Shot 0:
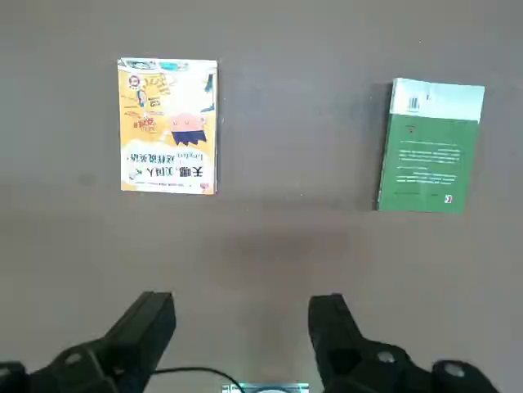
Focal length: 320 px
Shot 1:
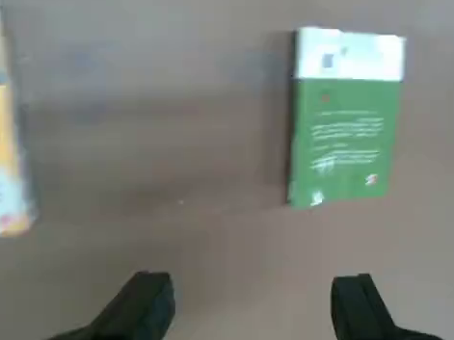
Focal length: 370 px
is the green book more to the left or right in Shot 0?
Right

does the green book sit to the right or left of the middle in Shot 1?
Right

